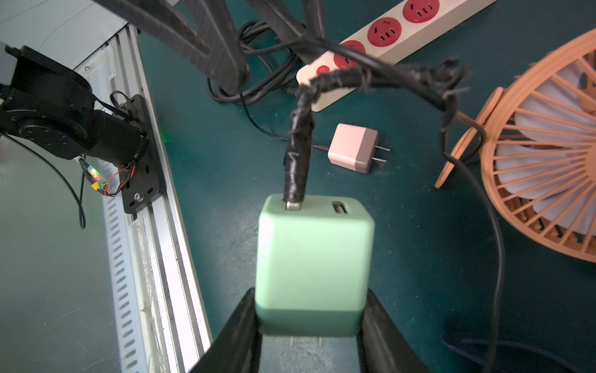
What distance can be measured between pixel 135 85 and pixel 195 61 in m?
0.467

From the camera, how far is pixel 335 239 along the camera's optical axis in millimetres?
72

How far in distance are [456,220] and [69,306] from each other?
1.716 feet

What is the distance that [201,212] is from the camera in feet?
0.948

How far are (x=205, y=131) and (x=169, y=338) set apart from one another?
261 mm

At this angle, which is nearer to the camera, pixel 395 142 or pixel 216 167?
pixel 395 142

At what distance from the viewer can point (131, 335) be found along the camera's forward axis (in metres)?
0.267

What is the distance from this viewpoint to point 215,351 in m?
0.064

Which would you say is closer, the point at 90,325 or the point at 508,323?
the point at 508,323

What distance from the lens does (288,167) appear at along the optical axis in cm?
7.2

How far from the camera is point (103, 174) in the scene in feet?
1.196

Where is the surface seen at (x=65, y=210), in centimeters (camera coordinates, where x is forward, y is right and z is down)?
(37.5, -42.6, 4.7)

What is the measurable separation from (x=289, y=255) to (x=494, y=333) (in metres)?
0.212

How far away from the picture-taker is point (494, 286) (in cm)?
18.4

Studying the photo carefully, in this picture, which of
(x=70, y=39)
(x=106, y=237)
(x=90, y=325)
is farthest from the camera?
(x=70, y=39)

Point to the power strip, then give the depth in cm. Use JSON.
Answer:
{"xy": [385, 31], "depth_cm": 24.5}

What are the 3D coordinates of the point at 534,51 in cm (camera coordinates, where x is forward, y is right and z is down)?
(22.6, 25.1, -13.2)

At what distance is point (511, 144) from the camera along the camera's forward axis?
0.148 m
